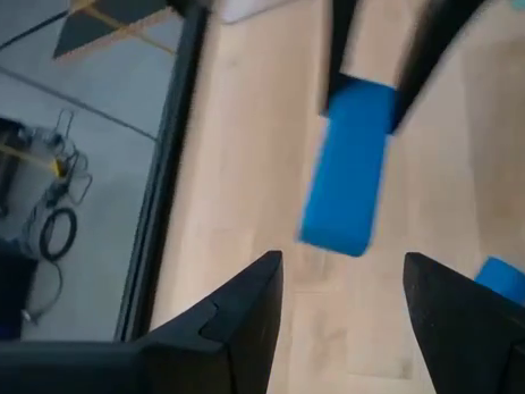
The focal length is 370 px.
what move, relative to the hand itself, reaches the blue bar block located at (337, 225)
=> Left: 2 mm; up: 9 mm; forward: 15 mm.
